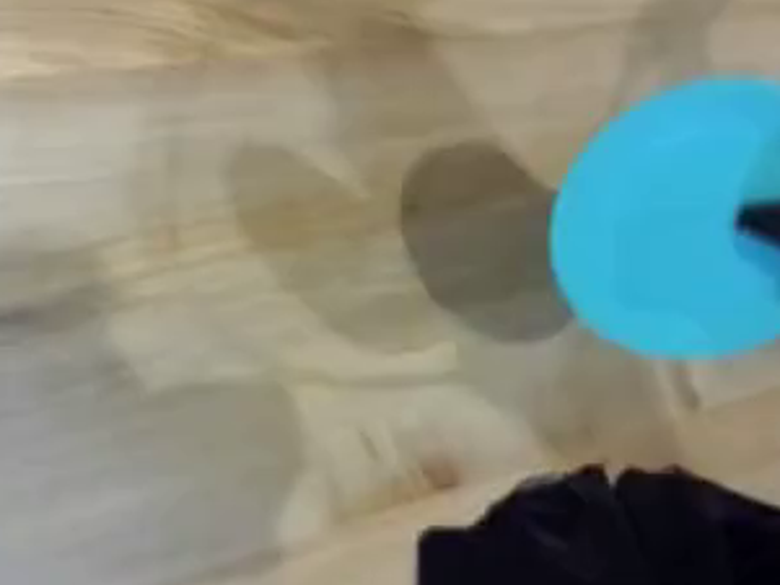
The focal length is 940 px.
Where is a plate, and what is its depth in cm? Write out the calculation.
Location: (688, 218)
Edge pixels: (711, 81), (711, 358)
Apparent size = 358 − 81 = 277 px
Real size ≈ 10.8 cm
Depth = focal length × real size ÷ apparent size = 940 × 10.8 ÷ 277 = 36.6 cm
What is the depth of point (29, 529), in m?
0.407
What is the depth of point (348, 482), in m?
0.466
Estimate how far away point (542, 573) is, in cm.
15.8
